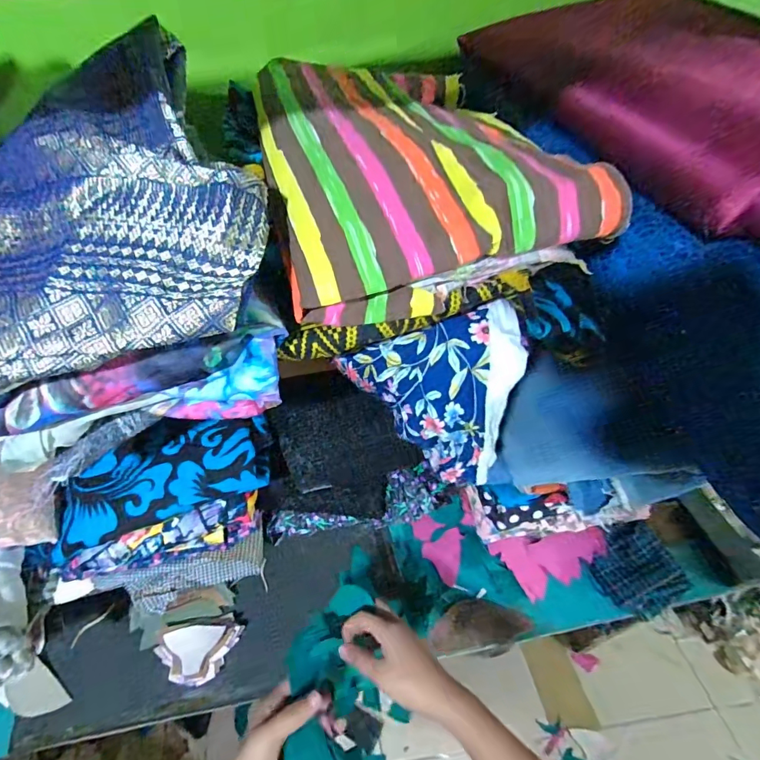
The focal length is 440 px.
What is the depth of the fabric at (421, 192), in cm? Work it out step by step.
Edges: (272, 187), (630, 187)
Actual size ~ 24.9 cm
Apparent size = 630 - 272 = 358 px
Distance from the camera = focal length * actual size / apparent size = 440 * 24.9 / 358 = 30.6 cm
